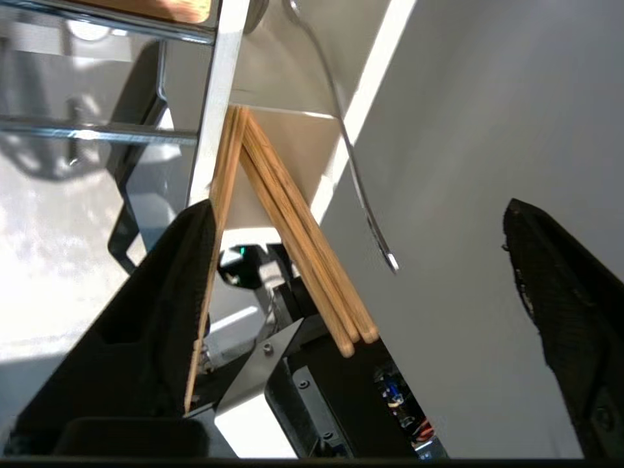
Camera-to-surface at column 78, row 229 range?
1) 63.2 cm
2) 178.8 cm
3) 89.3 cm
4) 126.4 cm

3) 89.3 cm

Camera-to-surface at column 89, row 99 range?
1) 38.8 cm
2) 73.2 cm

2) 73.2 cm

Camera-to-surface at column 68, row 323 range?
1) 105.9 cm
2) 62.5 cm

1) 105.9 cm

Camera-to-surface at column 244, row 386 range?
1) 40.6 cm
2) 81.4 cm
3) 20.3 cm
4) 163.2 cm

1) 40.6 cm

